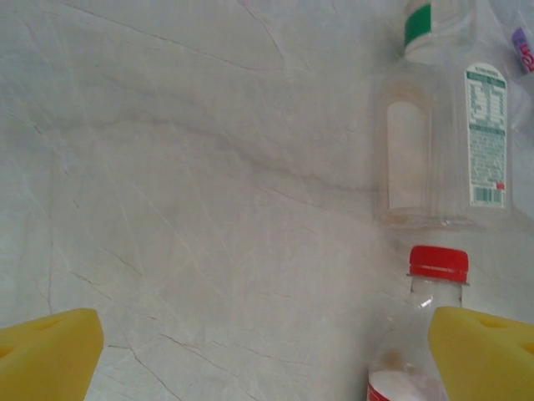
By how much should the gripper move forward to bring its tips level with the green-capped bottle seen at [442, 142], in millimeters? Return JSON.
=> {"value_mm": 93}
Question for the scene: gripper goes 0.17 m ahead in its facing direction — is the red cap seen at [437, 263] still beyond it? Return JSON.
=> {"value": false}
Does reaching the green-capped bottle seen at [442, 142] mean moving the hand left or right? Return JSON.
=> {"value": "right"}
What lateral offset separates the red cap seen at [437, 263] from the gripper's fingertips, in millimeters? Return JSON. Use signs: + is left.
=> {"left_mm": -95}
